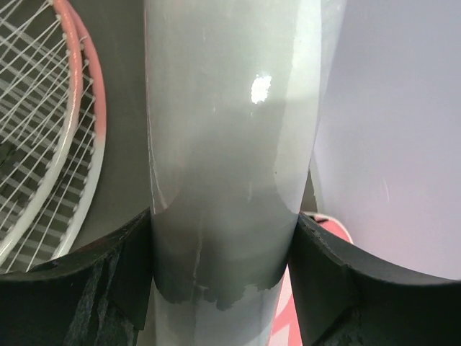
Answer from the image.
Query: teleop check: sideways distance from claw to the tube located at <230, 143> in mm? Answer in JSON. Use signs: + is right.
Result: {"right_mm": 4}
